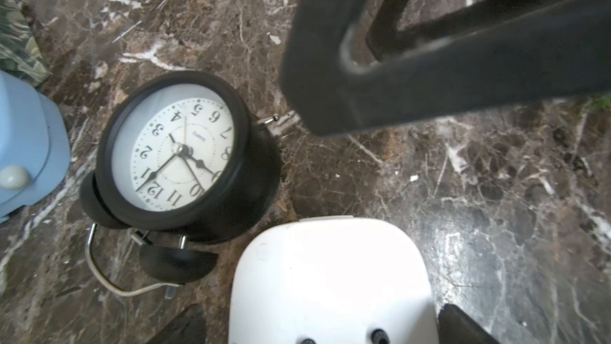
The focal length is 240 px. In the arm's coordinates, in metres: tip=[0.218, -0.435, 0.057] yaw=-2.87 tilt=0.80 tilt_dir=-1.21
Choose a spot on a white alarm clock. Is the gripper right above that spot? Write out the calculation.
White alarm clock: at (328, 281)
Spot straight below the gripper: (323, 314)
Gap right in the image ≈ 0.002 m
Gap up in the image ≈ 0.012 m
Image right, in the arm's axes = (cos(yaw), sin(yaw)) = (cos(-2.87), sin(-2.87)) = (-0.963, -0.268)
Image up, in the arm's axes = (-sin(yaw), cos(yaw)) = (0.268, -0.963)
Move = gap right * image right + gap up * image up = 0.002 * (-0.963, -0.268) + 0.012 * (0.268, -0.963) = (0.001, -0.012) m
Target = tip + move = (0.218, -0.435) + (0.001, -0.012) = (0.219, -0.447) m
Distance to move = sqrt(0.001^2 + (-0.012)^2) = 0.012 m
Lined up (within 0.02 m)? 0.012 < 0.02, so yes
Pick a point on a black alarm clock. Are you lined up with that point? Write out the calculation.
Black alarm clock: at (178, 154)
Spot straight below the gripper: (323, 314)
Gap right in the image ≈ -0.077 m
Gap up in the image ≈ 0.070 m
Image right, in the arm's axes = (cos(yaw), sin(yaw)) = (cos(-2.87), sin(-2.87)) = (-0.963, -0.268)
Image up, in the arm's axes = (-sin(yaw), cos(yaw)) = (0.268, -0.963)
Move = gap right * image right + gap up * image up = -0.077 * (-0.963, -0.268) + 0.070 * (0.268, -0.963) = (0.093, -0.047) m
Target = tip + move = (0.218, -0.435) + (0.093, -0.047) = (0.311, -0.482) m
Distance to move = sqrt(0.093^2 + (-0.047)^2) = 0.104 m
Lined up (within 0.02 m)? 0.104 >= 0.02, so no
